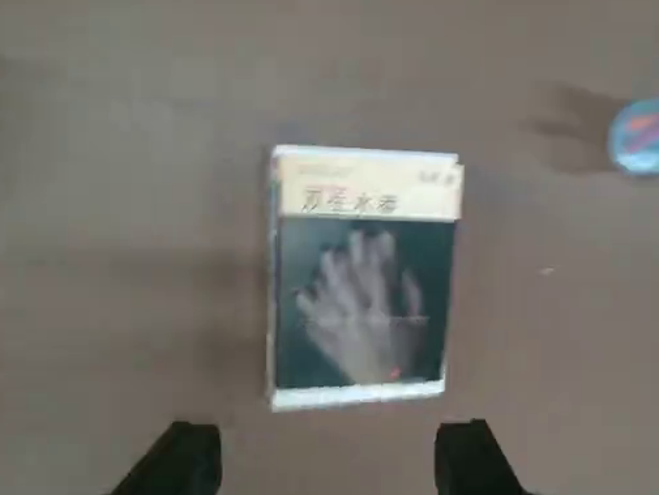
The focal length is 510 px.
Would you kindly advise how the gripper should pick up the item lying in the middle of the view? Grip it gently by its opposite edges.
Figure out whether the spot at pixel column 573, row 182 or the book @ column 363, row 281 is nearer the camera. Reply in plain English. Between the book @ column 363, row 281 and the spot at pixel column 573, row 182, the lens is nearest to the book @ column 363, row 281.
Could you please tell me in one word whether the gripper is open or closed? Open
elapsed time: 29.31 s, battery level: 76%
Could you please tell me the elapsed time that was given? The elapsed time is 29.31 s.
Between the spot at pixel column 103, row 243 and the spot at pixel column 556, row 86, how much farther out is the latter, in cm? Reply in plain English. The depth offset of the spot at pixel column 556, row 86 relative to the spot at pixel column 103, row 243 is 8.0 cm.
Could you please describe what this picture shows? A slightly blurry view looking down at a book with hands on its dark cover, lying on a brownish surface between two black gripper fingers, with part of a round blue and red object at the right edge.
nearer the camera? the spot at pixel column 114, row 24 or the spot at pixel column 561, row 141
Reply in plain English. Out of the spot at pixel column 114, row 24 and the spot at pixel column 561, row 141, closest to the camera is the spot at pixel column 114, row 24.
